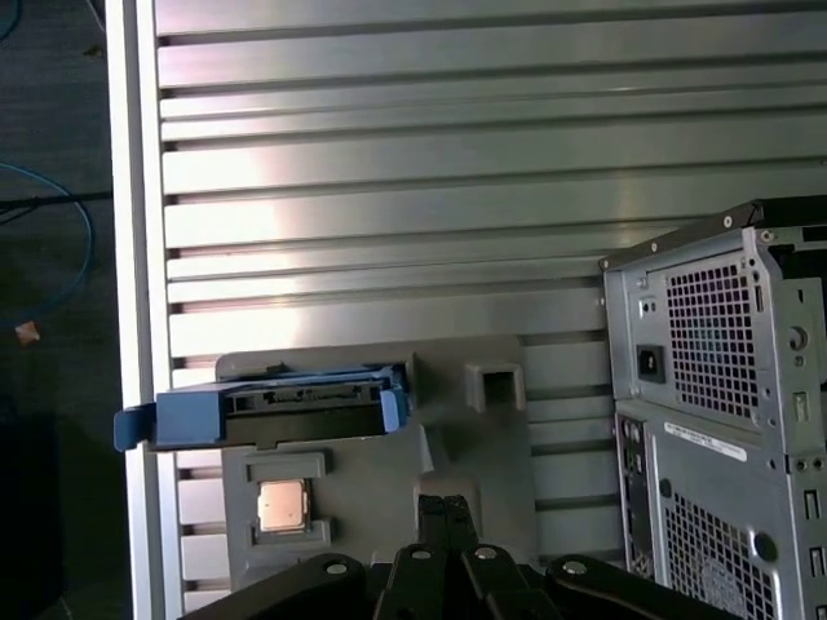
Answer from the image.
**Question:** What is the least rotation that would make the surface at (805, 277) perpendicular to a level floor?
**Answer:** 78°

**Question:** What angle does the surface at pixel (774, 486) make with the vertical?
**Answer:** 0°

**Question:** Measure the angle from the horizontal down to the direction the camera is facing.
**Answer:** 87°

